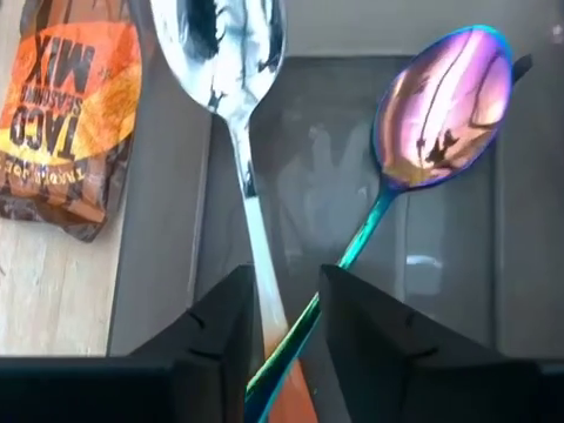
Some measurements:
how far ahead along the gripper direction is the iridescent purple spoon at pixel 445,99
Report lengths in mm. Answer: 46mm
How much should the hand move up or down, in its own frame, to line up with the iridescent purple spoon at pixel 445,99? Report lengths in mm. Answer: up by 47mm
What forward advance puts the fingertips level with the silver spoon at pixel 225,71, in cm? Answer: 3.3cm
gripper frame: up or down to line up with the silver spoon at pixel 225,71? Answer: up
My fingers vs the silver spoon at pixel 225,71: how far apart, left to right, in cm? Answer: left by 1.8cm
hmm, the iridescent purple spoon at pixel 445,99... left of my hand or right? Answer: right
